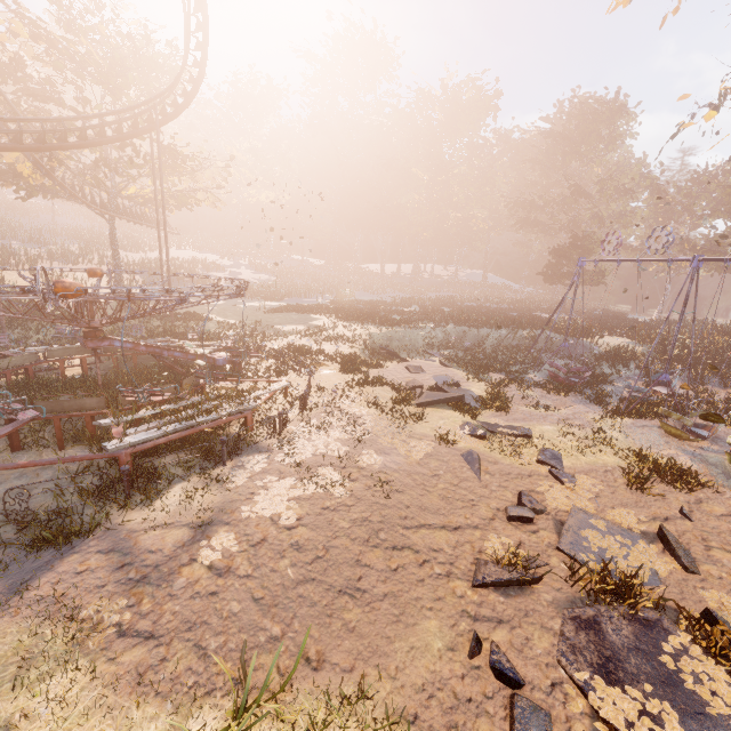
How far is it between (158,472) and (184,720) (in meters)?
4.76

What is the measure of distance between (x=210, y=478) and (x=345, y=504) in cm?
307

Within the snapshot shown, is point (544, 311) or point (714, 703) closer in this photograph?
point (714, 703)

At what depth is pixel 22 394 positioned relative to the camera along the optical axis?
12.3 m

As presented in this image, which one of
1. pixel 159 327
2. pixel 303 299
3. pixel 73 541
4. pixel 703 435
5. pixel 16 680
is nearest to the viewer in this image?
pixel 16 680

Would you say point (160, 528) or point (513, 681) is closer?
point (513, 681)

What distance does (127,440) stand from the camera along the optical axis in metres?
8.16

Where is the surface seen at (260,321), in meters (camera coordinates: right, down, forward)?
(-7.56, -3.18, 26.45)

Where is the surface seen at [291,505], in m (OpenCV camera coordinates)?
(-1.50, 2.85, 7.43)

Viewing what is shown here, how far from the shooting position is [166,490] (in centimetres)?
774

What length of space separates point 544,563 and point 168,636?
6.21 m

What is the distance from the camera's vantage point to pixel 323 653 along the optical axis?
5.01 metres

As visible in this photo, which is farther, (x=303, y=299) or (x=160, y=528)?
(x=303, y=299)

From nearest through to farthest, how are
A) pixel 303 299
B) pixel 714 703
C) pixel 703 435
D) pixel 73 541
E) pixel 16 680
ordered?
1. pixel 16 680
2. pixel 714 703
3. pixel 73 541
4. pixel 703 435
5. pixel 303 299

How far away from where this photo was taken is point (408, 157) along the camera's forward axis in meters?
60.8

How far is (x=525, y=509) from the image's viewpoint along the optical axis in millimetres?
8109

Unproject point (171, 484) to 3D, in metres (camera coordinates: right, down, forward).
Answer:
(-4.21, 2.59, 7.95)

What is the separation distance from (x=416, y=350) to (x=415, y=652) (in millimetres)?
18796

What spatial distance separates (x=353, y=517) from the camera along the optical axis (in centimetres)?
723

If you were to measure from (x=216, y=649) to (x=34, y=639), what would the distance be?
91.1 inches

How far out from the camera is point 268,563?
6.07 m

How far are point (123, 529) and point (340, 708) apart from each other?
4776 millimetres

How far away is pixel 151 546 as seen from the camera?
6262mm
